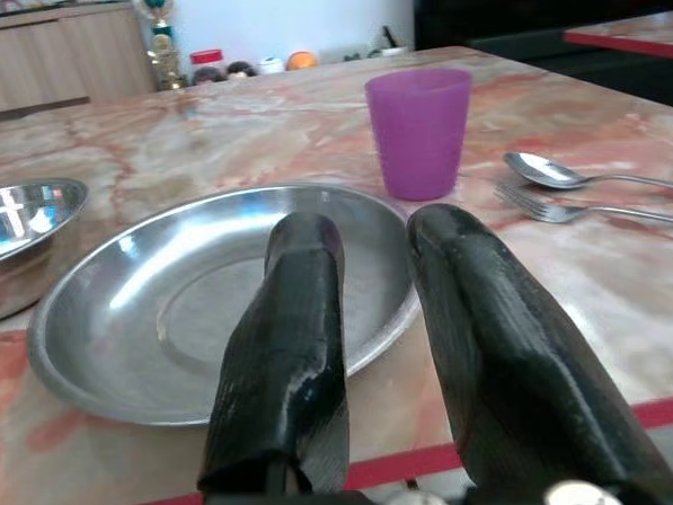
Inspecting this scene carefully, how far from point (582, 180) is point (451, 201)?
9.1 cm

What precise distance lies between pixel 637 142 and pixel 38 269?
463 mm

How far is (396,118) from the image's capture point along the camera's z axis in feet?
0.981

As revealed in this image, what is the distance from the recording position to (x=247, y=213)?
11.92 inches

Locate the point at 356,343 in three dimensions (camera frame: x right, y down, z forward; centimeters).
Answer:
(0.9, 4.3, 21.6)

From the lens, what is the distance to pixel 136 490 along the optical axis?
0.553ft

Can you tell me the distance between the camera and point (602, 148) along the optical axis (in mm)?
388

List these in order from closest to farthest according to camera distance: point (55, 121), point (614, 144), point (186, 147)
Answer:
point (614, 144) → point (186, 147) → point (55, 121)

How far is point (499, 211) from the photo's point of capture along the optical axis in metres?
0.313

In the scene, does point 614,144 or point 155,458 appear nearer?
point 155,458

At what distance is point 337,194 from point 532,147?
22.1cm

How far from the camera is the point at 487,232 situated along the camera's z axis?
0.083m

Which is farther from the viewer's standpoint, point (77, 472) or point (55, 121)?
point (55, 121)

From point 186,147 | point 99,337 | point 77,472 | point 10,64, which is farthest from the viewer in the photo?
point 10,64

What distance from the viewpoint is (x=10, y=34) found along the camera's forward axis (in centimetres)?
88.8

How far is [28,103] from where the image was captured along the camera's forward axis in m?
0.964

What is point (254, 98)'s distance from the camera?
720 mm

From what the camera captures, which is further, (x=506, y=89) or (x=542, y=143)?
(x=506, y=89)

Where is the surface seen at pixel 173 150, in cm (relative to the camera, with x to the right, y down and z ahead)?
(-19.2, -11.9, 53.1)

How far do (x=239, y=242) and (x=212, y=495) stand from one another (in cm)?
24.2

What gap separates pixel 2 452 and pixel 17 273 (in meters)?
0.102

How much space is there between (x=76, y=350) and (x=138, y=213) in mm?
192

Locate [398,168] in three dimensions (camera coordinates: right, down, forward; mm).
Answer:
(44, -60, 324)
